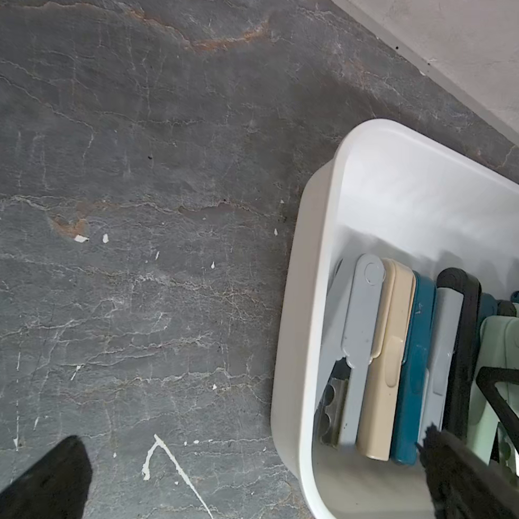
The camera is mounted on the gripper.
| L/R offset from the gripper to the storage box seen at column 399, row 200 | Right: 13 cm. |
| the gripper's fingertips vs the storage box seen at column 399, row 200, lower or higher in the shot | Lower. |
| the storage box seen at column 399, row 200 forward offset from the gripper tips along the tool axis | 25 cm. |
